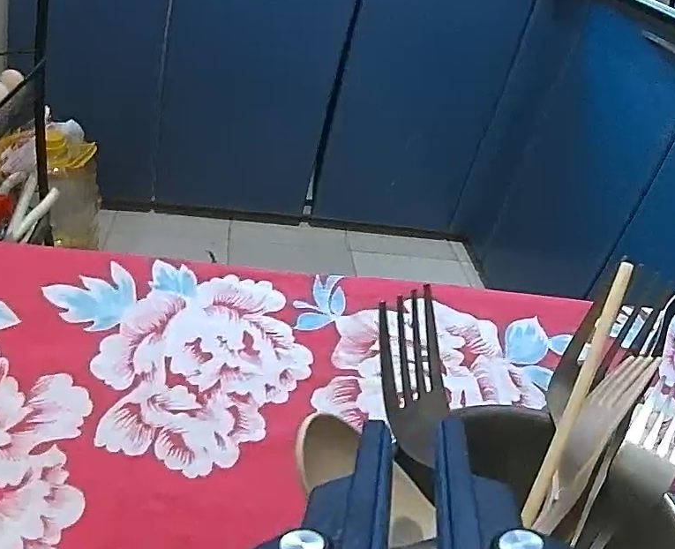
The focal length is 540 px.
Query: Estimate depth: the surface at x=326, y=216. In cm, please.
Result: 136.2 cm.
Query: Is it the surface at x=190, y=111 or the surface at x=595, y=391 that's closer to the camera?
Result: The surface at x=595, y=391.
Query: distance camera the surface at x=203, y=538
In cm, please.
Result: 19.4 cm.
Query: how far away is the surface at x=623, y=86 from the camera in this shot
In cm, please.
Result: 82.7 cm.
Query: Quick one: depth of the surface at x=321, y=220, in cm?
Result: 136.4 cm.
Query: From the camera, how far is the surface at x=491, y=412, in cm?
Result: 17.1 cm.
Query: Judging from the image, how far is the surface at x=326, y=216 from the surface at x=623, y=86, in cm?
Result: 77.5 cm.
